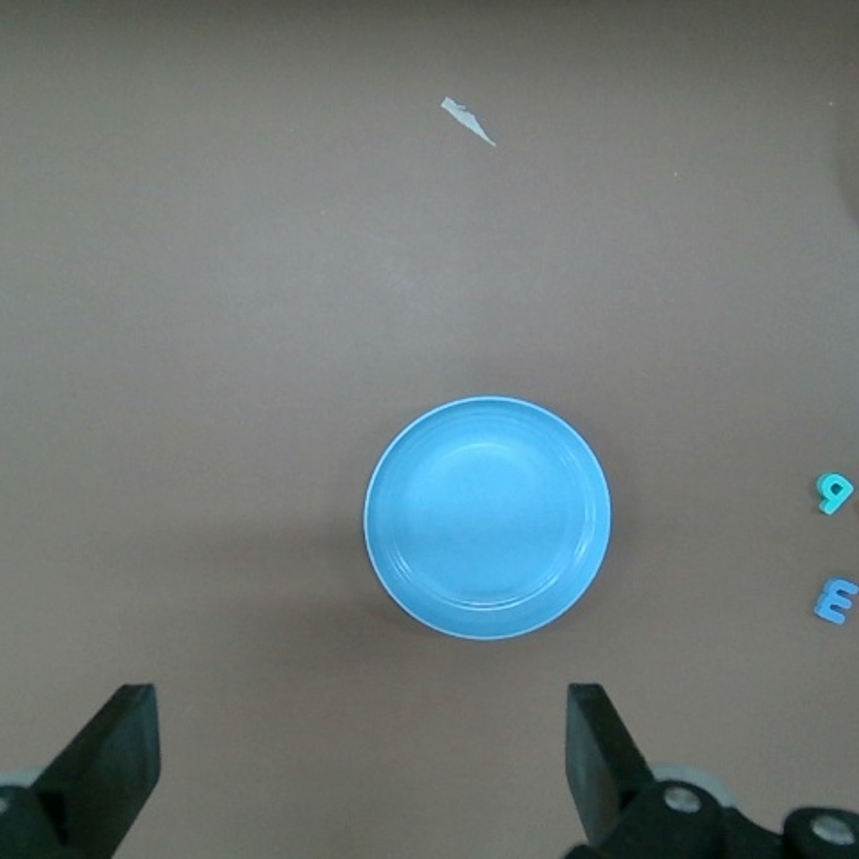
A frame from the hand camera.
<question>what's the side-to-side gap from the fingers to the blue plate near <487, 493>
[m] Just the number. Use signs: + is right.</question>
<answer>0.075</answer>
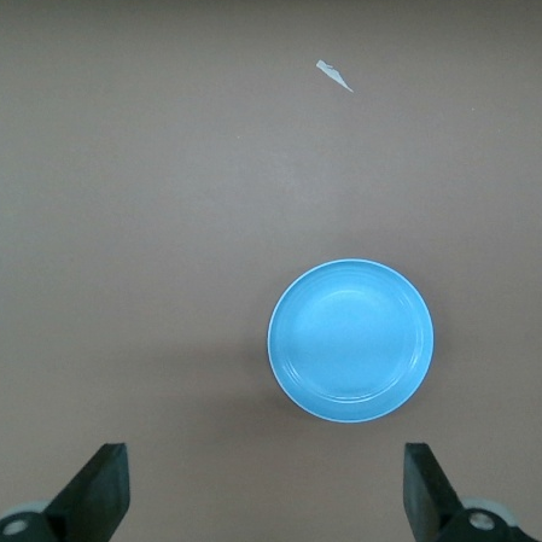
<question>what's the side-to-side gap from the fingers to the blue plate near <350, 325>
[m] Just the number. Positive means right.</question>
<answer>0.075</answer>
